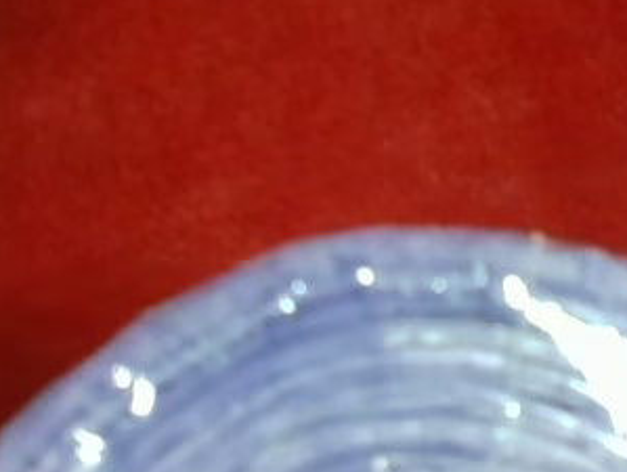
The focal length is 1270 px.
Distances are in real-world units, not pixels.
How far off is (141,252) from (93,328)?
2.2 centimetres

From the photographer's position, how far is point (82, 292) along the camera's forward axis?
320mm

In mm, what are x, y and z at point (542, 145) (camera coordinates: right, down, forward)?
(58, -23, 321)

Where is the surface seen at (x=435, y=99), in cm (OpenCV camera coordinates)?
(3.1, -3.5, 32.4)

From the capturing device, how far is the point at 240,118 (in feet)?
1.07

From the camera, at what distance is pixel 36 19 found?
0.33 meters

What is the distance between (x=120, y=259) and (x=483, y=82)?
10.2 cm

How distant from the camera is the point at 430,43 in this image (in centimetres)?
32.6

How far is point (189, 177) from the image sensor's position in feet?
1.06

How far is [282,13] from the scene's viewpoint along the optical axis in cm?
32.9

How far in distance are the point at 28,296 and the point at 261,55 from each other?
0.274ft

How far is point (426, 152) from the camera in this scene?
322 millimetres

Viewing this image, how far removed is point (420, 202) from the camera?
1.049ft

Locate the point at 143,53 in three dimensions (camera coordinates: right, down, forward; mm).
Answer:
(-43, -47, 329)

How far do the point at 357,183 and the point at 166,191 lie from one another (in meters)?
0.05

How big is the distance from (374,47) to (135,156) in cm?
6.7

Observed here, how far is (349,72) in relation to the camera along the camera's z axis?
0.33 meters

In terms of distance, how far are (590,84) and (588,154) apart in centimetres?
1.8
